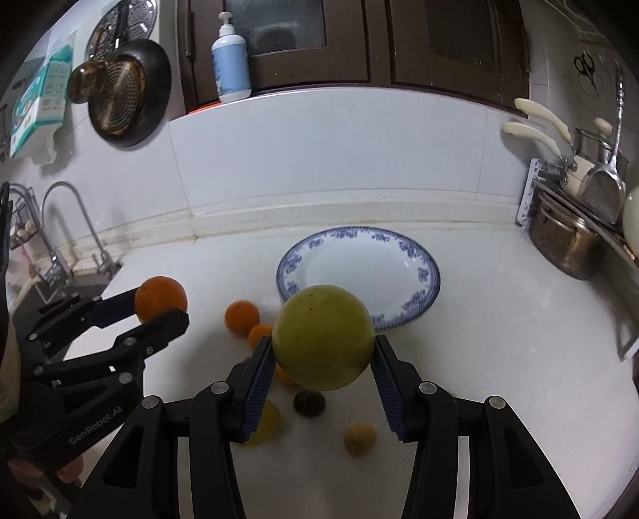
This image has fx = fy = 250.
How far off is the point at column 396, row 258 from whoever took this picture?
Answer: 13.8 inches.
How far off is the point at column 281, row 82 from whoever took this picture?
Answer: 13.4 inches.
How far off is the point at column 364, row 127 from whoever took this picture?
Answer: 13.6 inches.
How far off is the point at column 196, row 99 from whoever took this picture?
Answer: 13.4 inches.
How far off is the point at column 215, row 118 from whoever took this picture?
Answer: 12.7 inches.
How far off is the point at column 266, row 181 from whoever took this picture?
Answer: 16.0 inches.
What is the distance between the camera and the point at column 304, row 460?
Answer: 6.2 inches.
